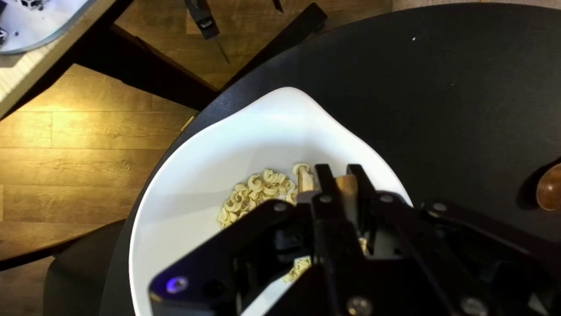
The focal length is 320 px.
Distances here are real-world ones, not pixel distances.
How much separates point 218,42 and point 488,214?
112.9 centimetres

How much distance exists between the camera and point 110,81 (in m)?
1.361

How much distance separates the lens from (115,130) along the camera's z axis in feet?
4.453

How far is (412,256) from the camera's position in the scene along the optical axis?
0.090 m

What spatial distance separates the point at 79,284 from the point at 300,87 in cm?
75.3

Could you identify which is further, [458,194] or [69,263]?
[69,263]

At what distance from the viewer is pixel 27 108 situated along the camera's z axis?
1.413 metres

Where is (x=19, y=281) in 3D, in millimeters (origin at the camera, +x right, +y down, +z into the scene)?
(-1133, 529, 1387)

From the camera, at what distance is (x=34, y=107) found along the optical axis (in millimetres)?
1409

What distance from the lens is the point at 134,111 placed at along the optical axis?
1.344 meters

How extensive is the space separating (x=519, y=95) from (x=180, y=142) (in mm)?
477

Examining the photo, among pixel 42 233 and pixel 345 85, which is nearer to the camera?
pixel 345 85

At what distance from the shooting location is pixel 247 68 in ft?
3.869

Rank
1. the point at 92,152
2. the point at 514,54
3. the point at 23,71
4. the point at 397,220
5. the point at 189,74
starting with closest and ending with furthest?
1. the point at 397,220
2. the point at 23,71
3. the point at 514,54
4. the point at 189,74
5. the point at 92,152

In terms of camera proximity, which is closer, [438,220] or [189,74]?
[438,220]

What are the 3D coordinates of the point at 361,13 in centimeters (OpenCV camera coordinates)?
(29.5, -54.3, 120.5)

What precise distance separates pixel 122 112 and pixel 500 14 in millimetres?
1336

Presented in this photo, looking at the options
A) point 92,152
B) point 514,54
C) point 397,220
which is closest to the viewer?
point 397,220

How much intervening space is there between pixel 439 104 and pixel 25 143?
65.21 inches

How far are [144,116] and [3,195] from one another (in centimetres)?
74.0

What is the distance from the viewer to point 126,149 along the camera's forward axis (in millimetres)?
1352

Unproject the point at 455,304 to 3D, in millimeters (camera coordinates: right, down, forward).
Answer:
(38, 32, 71)

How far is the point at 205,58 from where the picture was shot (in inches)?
50.47
